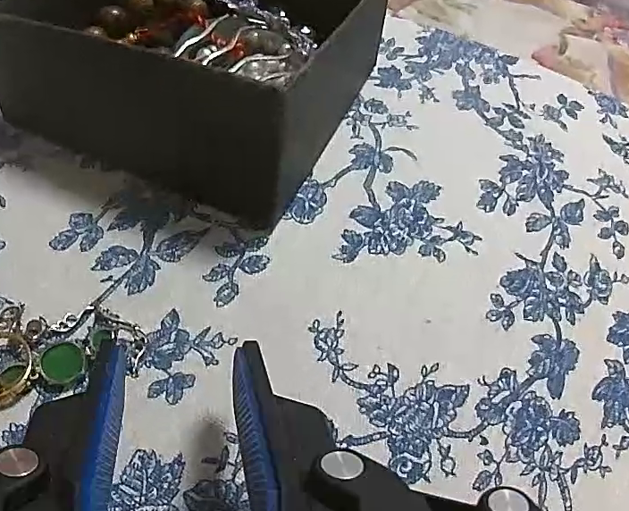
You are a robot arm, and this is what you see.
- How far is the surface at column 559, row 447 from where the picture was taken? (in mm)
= 148
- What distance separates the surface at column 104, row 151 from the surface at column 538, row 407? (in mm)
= 173
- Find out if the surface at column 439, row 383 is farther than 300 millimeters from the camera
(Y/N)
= N
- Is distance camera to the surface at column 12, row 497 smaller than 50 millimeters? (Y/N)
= N
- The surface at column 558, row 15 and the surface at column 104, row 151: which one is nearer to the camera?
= surface at column 104, row 151
